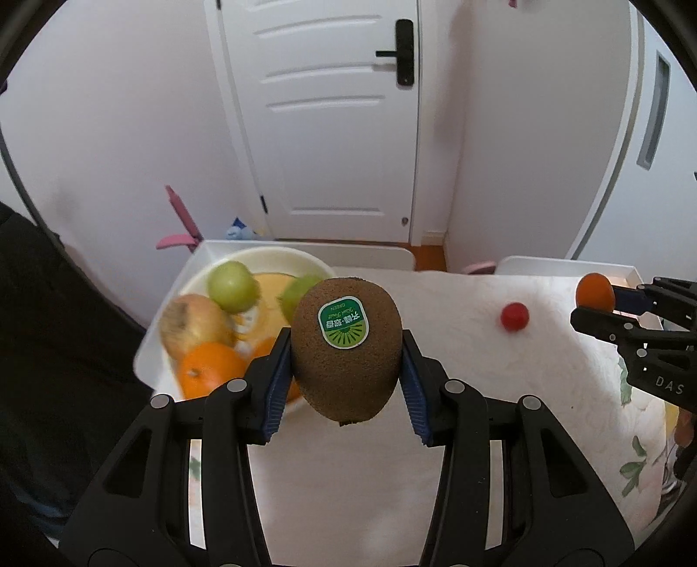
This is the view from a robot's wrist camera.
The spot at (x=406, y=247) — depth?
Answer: The camera is 54.4 in from the spot at (x=406, y=247).
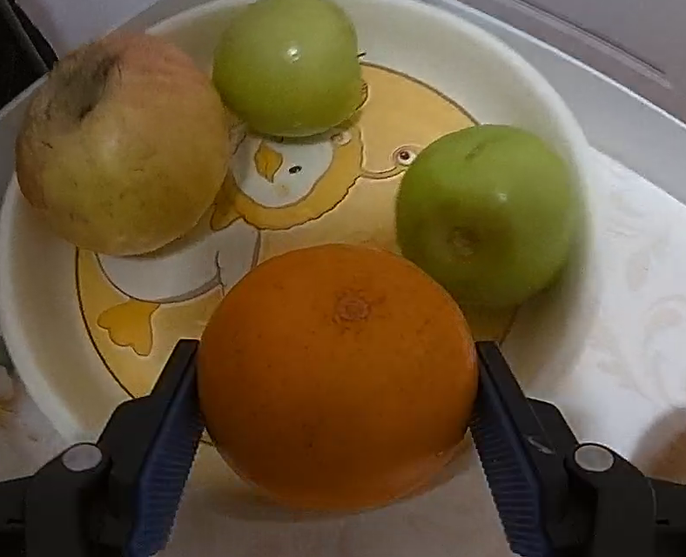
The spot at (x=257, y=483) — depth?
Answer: The camera is 3.9 in from the spot at (x=257, y=483).
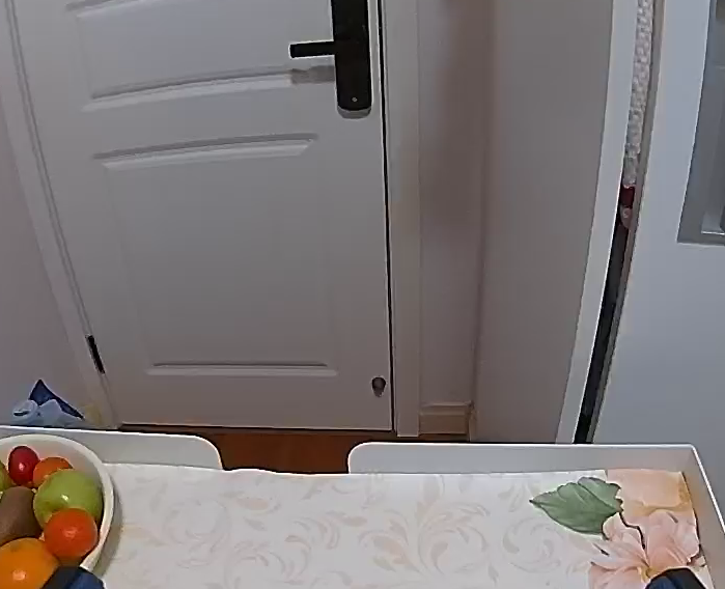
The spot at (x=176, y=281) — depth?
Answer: The camera is 55.4 in from the spot at (x=176, y=281).
